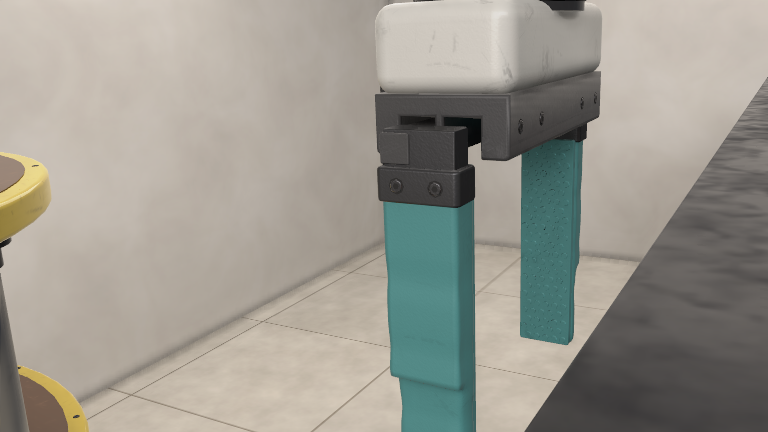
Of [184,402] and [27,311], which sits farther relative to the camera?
[184,402]

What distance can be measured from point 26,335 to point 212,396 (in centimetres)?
52.4

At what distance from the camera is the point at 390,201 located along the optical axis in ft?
0.72

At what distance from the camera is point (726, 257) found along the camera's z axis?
0.42 m

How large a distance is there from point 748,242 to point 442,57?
32.2 centimetres

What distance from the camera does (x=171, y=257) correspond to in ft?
7.60

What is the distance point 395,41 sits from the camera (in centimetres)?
22.3

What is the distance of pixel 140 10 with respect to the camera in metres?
2.12

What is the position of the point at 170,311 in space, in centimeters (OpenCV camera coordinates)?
(-69.7, 31.2, 233.2)

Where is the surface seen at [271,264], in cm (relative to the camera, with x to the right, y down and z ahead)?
(-43.6, 18.8, 277.0)

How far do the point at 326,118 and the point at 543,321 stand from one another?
272.5cm

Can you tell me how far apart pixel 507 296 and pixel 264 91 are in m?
1.20

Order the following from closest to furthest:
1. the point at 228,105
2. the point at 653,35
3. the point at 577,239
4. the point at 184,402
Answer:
the point at 577,239, the point at 184,402, the point at 228,105, the point at 653,35

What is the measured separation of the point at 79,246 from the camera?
2.01 m

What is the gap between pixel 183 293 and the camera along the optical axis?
7.794 feet

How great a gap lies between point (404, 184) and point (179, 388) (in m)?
2.06

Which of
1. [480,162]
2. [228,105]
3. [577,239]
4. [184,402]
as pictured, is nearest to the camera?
[577,239]

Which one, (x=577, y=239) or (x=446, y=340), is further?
(x=577, y=239)

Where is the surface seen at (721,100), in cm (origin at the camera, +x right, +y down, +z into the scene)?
(130.4, -44.6, 275.8)

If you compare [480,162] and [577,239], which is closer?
[577,239]

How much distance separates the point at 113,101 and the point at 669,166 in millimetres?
2125

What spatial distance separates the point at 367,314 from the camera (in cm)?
261.6

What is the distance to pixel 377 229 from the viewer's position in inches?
136.30
